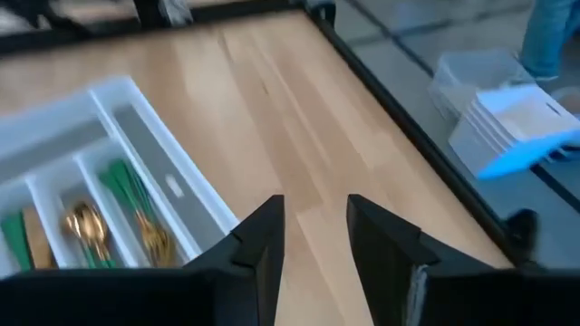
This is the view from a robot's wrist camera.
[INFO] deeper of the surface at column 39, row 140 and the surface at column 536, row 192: The surface at column 536, row 192.
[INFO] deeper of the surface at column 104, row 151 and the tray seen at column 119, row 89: The tray seen at column 119, row 89.
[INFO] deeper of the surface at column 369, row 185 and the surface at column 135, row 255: The surface at column 369, row 185.
